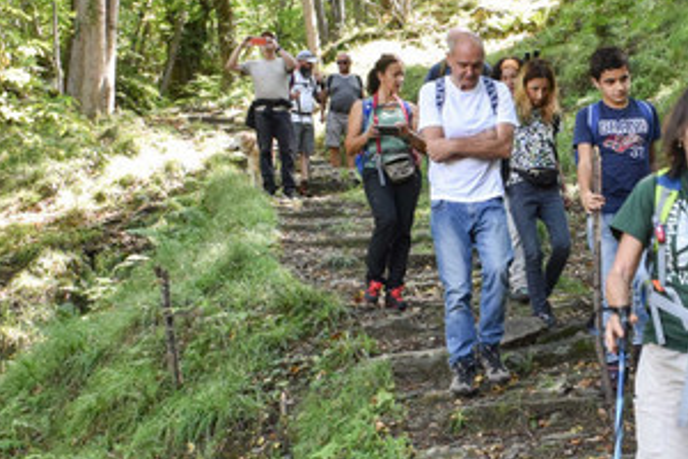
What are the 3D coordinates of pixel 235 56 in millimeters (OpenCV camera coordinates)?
(-1393, -2195, 13177)

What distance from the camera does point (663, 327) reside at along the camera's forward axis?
383cm

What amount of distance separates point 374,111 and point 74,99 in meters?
9.30

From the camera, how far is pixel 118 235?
13386mm

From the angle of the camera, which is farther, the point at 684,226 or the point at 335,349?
the point at 335,349

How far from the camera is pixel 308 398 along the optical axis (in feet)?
24.0

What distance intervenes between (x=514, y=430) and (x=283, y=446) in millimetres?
1600

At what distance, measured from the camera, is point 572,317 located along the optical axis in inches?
308

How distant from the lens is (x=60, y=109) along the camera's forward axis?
14.2 meters

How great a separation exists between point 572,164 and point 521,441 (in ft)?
22.5

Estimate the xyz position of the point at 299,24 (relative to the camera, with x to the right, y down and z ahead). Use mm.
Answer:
(-1458, -6545, 33282)

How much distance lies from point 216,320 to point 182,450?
1.64m

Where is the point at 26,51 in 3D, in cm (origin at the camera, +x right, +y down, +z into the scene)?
(-420, -235, 1354)

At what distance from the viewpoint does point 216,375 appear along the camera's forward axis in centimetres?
815

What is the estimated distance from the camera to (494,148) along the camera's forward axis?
639 centimetres

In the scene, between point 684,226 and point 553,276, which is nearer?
point 684,226

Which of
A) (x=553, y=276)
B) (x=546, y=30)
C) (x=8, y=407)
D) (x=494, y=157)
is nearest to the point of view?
(x=494, y=157)

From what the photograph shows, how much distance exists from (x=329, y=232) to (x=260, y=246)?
1.35m

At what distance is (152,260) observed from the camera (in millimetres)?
11829

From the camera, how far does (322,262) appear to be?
33.8ft

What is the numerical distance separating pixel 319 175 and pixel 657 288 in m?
11.7

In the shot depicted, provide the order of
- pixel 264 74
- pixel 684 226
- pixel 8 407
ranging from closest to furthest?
pixel 684 226
pixel 8 407
pixel 264 74

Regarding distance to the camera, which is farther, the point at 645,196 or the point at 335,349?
the point at 335,349
